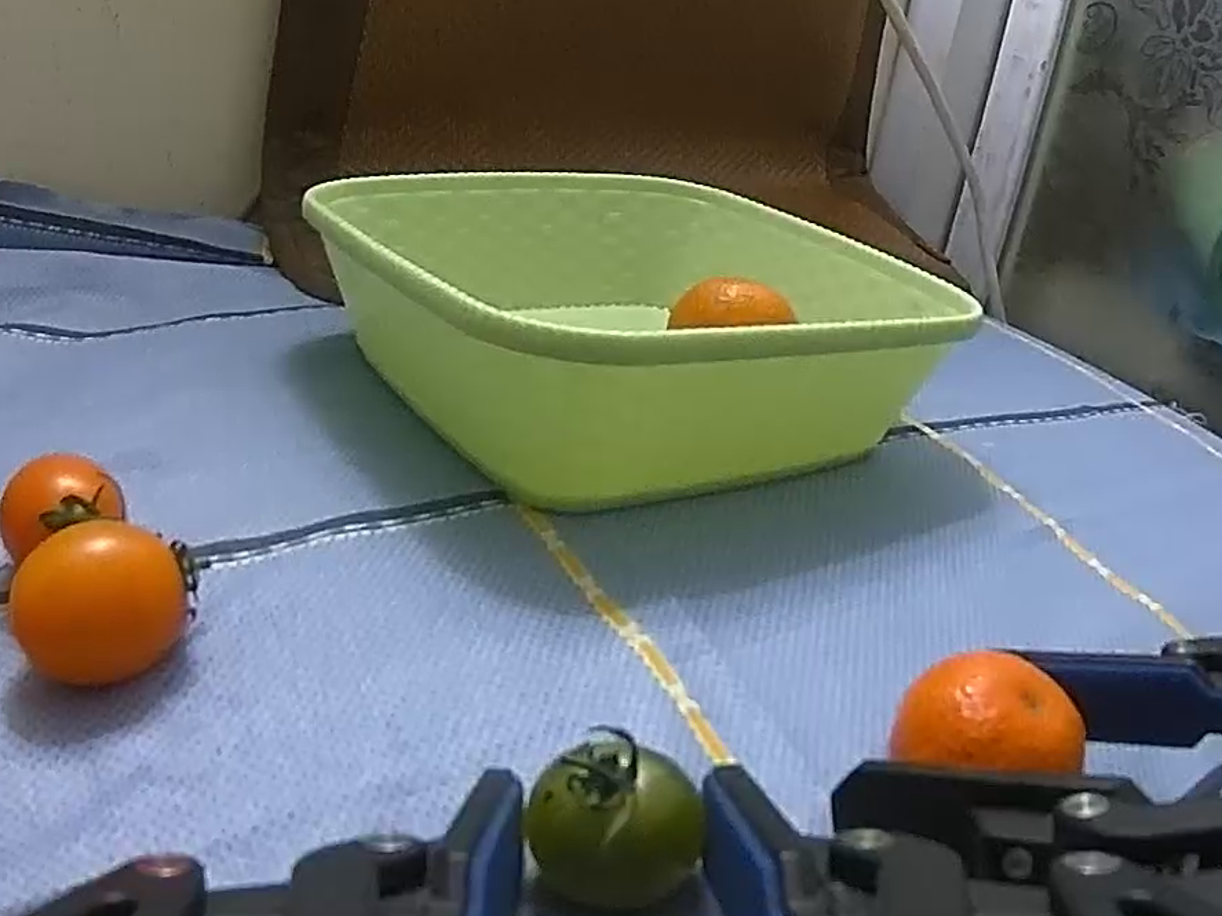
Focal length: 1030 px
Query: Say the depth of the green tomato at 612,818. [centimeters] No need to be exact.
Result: roughly 14 centimeters
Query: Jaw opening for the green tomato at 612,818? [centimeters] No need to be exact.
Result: roughly 3 centimeters
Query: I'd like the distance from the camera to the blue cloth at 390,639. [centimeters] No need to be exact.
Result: roughly 21 centimeters
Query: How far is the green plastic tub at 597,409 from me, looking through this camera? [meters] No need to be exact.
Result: roughly 0.24 meters
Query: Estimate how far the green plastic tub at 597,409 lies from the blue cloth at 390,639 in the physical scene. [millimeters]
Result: roughly 72 millimeters
